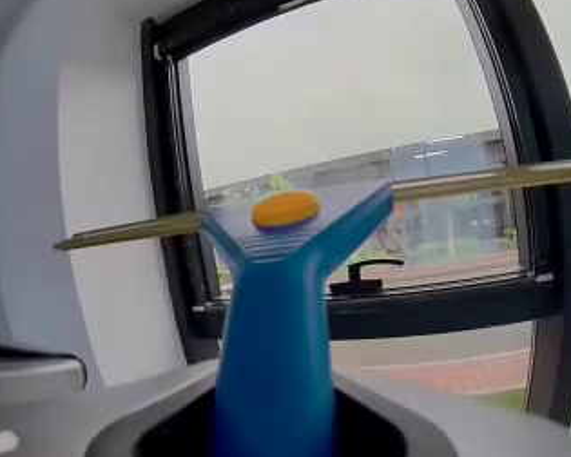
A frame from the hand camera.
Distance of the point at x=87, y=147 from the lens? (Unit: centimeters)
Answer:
47 centimeters.
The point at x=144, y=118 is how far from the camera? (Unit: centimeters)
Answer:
62 centimeters.
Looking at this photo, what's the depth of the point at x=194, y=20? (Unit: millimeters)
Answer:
582 millimeters.
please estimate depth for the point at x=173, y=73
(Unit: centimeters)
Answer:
64 centimeters.
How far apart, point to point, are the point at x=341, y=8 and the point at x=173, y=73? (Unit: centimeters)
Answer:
47 centimeters.
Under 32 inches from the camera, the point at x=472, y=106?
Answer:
Yes.
